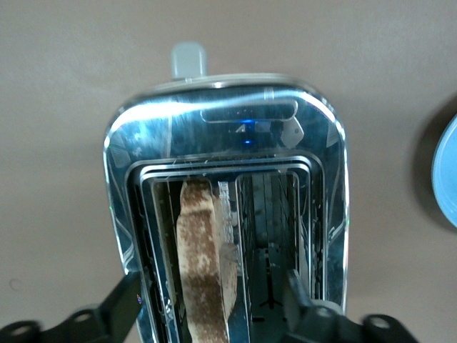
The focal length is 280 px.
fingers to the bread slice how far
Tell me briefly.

Estimated at 2.8 centimetres.

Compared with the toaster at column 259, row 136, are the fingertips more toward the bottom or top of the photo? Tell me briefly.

The fingertips are closer to the bottom edge than the toaster at column 259, row 136.

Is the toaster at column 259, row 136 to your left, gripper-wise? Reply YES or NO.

NO.

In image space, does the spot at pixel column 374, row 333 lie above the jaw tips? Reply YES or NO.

NO.

